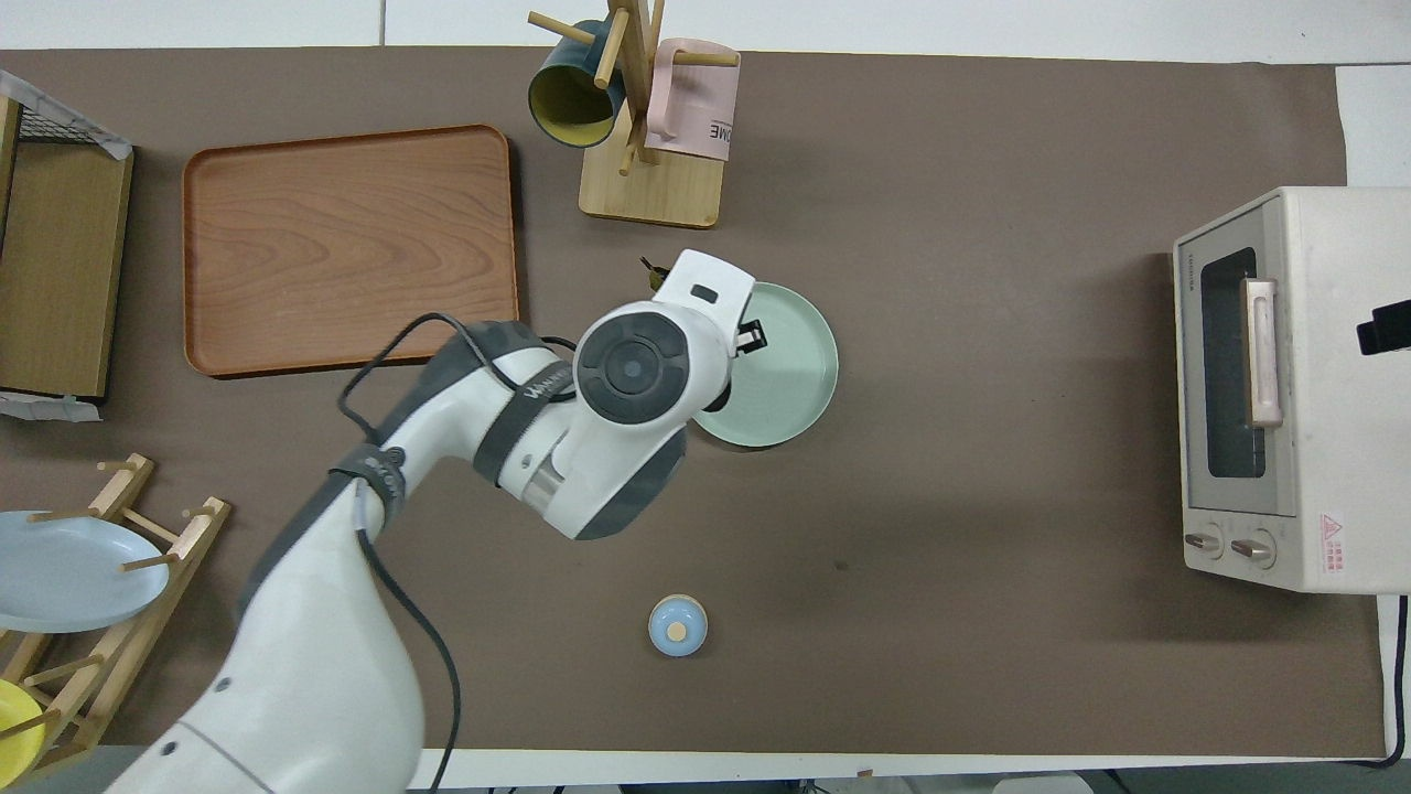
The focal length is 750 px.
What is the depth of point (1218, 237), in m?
0.770
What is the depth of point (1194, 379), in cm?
81.1
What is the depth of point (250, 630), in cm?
36.9
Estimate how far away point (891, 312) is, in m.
0.862
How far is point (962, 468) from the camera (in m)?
0.847
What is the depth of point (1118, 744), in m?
0.818
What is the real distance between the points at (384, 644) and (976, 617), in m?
0.655
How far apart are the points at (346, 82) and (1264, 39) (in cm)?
108.4
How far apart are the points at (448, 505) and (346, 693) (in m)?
0.496
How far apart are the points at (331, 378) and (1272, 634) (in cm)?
108.8
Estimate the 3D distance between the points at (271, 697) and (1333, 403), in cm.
81.7
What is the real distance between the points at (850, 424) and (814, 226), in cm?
23.2
